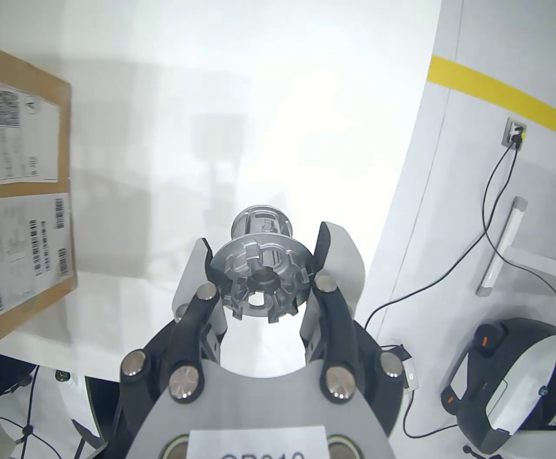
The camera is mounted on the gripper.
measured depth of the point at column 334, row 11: 200 millimetres
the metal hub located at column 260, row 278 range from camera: 110 millimetres
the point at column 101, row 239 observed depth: 243 millimetres
